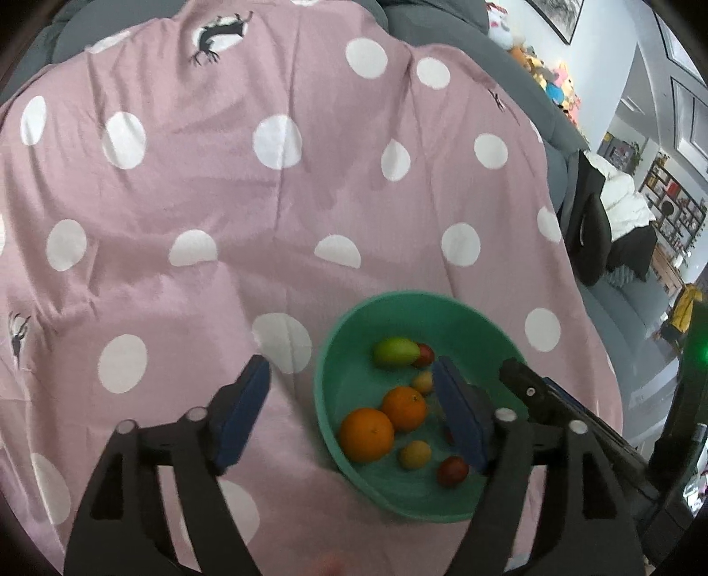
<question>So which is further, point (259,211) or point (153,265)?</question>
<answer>Point (259,211)</answer>
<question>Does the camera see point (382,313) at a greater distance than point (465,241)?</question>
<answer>No</answer>
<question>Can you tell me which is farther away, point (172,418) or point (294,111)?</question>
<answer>Point (294,111)</answer>
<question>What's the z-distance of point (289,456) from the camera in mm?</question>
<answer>176 mm</answer>
